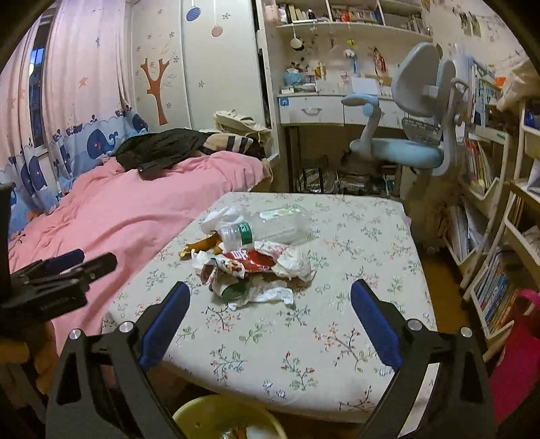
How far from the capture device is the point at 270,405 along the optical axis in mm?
166

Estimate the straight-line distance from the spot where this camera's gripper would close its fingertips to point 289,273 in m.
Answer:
0.148

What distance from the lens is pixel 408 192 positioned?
988 millimetres

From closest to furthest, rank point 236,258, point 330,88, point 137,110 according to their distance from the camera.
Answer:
1. point 236,258
2. point 330,88
3. point 137,110

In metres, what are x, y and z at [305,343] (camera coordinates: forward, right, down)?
(0.211, 0.042, 0.134)

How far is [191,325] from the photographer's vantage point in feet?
0.795

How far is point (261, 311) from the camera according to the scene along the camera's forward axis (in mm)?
262

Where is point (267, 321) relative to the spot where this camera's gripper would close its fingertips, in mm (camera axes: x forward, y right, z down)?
(117, -4, 84)

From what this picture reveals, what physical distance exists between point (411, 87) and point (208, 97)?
4.148ft

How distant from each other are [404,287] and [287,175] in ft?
4.402

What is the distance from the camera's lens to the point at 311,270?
12.45 inches

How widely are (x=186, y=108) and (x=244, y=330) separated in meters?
1.570

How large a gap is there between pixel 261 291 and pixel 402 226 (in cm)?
33.2

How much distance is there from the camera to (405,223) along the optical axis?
0.403m

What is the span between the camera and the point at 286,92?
45.84 inches

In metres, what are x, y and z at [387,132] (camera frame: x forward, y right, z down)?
(1.266, 0.885, -0.716)

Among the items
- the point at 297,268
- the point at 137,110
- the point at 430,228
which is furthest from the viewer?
the point at 137,110

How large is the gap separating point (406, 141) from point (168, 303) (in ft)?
2.908

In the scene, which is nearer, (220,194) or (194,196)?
(194,196)

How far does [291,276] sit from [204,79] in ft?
4.894

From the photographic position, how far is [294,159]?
1.615m

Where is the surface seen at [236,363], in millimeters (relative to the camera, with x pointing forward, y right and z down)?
(194, -37, 153)

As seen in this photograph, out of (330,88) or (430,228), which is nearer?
(430,228)

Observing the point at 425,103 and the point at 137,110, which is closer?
the point at 425,103

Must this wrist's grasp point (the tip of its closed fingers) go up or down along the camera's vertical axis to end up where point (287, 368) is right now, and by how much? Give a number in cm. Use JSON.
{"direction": "down", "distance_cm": 11.5}

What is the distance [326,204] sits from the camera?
0.514 m

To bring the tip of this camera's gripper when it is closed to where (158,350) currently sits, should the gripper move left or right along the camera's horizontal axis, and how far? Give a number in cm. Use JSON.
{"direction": "left", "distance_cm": 4.8}
